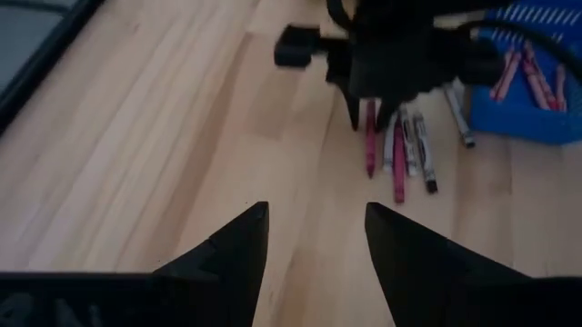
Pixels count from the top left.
Query: Robot self-check: advance 30 cm in gripper direction; still short of the blue tray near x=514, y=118? (yes/no)
Result: no
Query: If you want to line up with the blue tray, is it a left or a right move? Answer in a sentence.
Result: Measured against the claw, the blue tray lies right.
Query: In the wrist image, what vertical offset does the blue tray have from the end effector's pointing axis? Answer in a sentence.
Result: The up/down move of the end effector in its own frame that lines it up with the blue tray is 0.6 cm up.
